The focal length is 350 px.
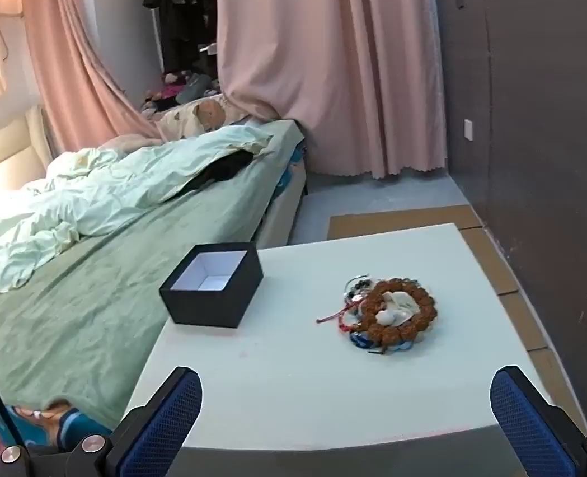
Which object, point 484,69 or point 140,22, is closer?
point 484,69

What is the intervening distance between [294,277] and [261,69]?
143.9cm

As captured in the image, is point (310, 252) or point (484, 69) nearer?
point (310, 252)

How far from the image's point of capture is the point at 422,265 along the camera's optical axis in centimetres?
43.5

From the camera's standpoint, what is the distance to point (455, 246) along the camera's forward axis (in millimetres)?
450

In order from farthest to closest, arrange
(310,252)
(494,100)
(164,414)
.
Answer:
(494,100)
(310,252)
(164,414)

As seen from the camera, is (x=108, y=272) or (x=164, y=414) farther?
(x=108, y=272)

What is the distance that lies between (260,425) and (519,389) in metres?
0.257

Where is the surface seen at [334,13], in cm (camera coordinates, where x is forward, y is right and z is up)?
(142.8, 15.5, 111.0)

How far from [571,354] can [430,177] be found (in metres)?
1.399

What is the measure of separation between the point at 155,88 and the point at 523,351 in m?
2.861

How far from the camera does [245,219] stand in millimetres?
858

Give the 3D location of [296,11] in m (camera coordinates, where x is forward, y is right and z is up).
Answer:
(1.470, -0.027, 1.147)

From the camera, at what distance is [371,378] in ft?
0.983

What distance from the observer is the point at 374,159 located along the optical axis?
176.2cm

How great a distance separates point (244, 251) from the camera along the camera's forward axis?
19.06 inches

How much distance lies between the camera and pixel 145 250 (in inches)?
27.08

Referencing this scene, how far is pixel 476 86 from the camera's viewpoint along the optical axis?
3.704ft

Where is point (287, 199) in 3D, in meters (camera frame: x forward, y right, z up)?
(1.349, -0.026, 0.152)

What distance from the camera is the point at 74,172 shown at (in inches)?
55.24

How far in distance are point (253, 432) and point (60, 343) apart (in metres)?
0.403

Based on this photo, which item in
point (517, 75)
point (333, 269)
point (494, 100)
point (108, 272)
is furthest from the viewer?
point (494, 100)

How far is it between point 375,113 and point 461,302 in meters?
1.482
